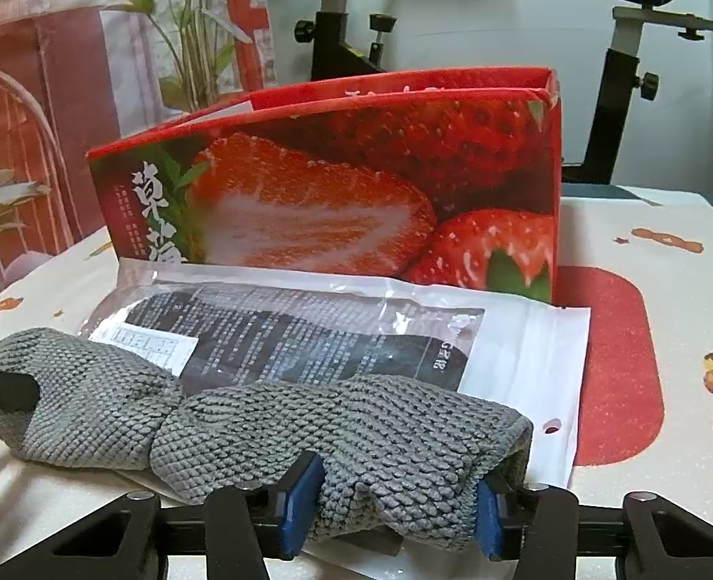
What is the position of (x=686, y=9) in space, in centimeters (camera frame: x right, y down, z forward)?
(72.8, -67.6, 81.4)

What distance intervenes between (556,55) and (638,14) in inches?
13.55

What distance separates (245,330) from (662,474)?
198 mm

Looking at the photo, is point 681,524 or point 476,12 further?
point 476,12

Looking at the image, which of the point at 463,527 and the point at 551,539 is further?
the point at 463,527

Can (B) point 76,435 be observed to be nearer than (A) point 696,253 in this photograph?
Yes

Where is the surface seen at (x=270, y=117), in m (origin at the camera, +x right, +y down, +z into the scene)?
(-0.046, -0.091, 0.248)

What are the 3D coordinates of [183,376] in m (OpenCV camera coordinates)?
(-0.082, 0.039, 0.223)

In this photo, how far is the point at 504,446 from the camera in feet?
0.387

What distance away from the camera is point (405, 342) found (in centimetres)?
21.5

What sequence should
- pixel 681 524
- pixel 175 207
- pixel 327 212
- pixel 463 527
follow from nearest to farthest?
pixel 681 524
pixel 463 527
pixel 327 212
pixel 175 207

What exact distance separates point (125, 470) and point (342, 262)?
0.156 metres

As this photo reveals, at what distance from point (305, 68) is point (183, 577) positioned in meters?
1.110

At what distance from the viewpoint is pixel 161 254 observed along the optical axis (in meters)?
0.327

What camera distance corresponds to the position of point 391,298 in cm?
24.8

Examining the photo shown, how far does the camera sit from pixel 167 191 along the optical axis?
29.6 centimetres

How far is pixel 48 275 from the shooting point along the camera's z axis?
504 millimetres

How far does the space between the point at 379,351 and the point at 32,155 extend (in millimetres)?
550

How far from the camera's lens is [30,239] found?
1.726ft

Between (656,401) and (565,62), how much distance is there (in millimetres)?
1082

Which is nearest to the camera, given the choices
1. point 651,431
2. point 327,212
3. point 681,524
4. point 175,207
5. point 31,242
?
point 681,524

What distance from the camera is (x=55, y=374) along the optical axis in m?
0.208

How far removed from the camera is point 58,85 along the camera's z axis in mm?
524
